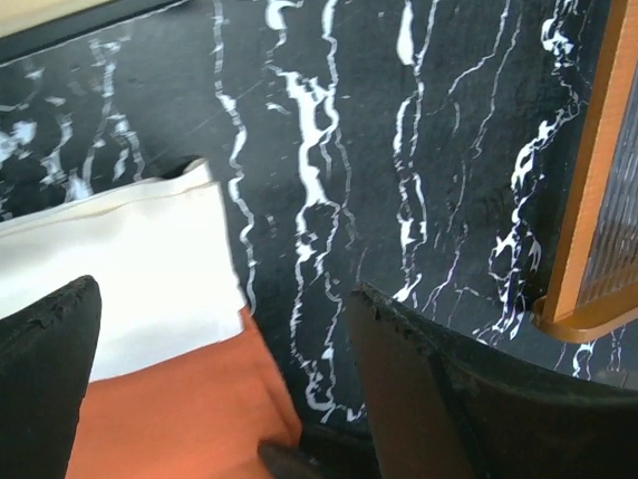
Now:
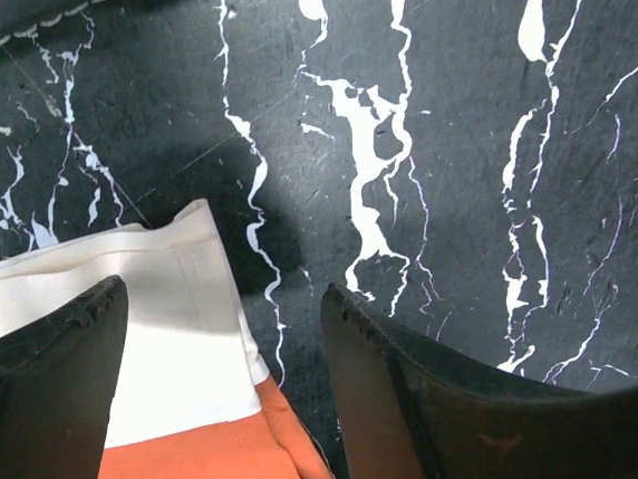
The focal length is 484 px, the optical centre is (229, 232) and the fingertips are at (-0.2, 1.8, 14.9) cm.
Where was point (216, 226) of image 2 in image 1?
[212, 178]
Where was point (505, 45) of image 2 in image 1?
[390, 53]
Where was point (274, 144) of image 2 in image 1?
[250, 117]
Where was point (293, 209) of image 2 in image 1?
[262, 167]
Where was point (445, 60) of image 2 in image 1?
[356, 62]
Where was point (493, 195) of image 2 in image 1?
[389, 158]
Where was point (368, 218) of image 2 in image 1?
[311, 174]
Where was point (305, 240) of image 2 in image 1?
[269, 192]
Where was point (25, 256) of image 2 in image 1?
[61, 207]
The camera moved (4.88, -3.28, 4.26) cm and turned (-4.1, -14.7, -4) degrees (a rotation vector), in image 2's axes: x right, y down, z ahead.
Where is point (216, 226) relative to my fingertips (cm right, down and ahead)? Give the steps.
Same point in image 1: (212, 178)
Lens distortion: small
With the camera's turn undone = (212, 178) rotated by (4.1, 14.7, 4) degrees = (344, 144)
Parallax in x = 344 - 216 = 128 px
Pixels from centre = 344 - 229 = 115 px
Depth = (focal length * move right - pixels from centre * move ahead) / parallax = (484 * 4.88 - 115 * 4.26) / 128 = (2361.92 - 489.9) / 128 = 1872.02 / 128 = 14.6 cm
Right of the camera = (x - centre x) * depth / focal length = (216 - 229) * 14.6 / 484 = -0.4 cm
Down from the camera = (y - centre y) * depth / focal length = (226 - 232) * 14.6 / 484 = -0.2 cm
From the fingertips = (right, down, depth) - fingertips = (-0.4, -0.2, 14.6) - (-0.2, 1.8, 14.9) = (-0.2, -2.0, -0.3) cm
Between the fingers? maybe
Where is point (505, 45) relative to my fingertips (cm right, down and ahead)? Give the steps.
Same point in image 1: (390, 53)
Lens distortion: small
With the camera's turn undone = (390, 53) rotated by (4.1, 14.7, 4) degrees = (569, 3)
Parallax in x = 569 - 505 = 64 px
Pixels from centre = 569 - 229 = 340 px
Depth = (focal length * move right - pixels from centre * move ahead) / parallax = (484 * 4.88 - 340 * 4.26) / 64 = (2361.92 - 1448.4) / 64 = 913.52 / 64 = 14.3 cm
Right of the camera ≈ 8.3 cm
Down from the camera ≈ -5.6 cm
From the fingertips = (right, down, depth) - fingertips = (8.3, -5.6, 14.3) - (-0.2, 1.8, 14.9) = (8.5, -7.4, -0.6) cm
Between the fingers? no
